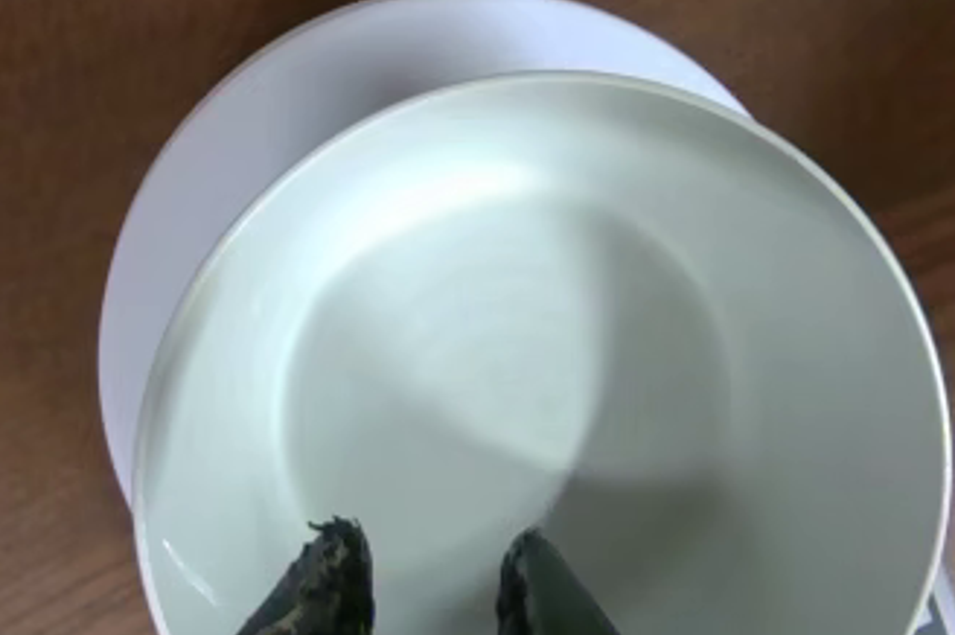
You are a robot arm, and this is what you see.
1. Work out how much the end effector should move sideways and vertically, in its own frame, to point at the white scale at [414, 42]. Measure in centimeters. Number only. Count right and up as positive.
-0.6, 2.9
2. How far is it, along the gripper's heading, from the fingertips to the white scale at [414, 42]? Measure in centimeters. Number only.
10.6
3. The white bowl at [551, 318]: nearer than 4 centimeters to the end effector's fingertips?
No
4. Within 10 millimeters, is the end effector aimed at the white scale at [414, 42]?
No
